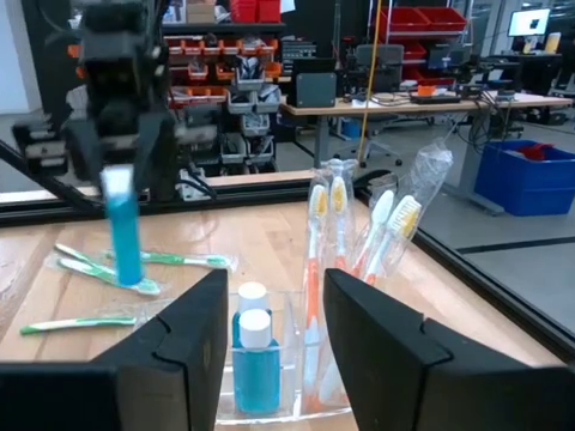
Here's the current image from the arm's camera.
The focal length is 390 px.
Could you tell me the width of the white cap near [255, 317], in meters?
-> 0.022 meters
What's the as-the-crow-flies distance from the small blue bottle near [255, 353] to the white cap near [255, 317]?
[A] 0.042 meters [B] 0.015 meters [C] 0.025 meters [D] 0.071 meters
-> C
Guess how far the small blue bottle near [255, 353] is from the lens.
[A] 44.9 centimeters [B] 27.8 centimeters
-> B
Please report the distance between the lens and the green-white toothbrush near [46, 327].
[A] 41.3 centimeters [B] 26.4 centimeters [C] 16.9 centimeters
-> A
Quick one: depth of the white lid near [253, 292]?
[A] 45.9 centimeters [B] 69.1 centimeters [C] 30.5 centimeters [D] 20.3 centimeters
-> C
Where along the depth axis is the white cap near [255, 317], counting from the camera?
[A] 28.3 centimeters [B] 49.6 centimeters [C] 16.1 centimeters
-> A
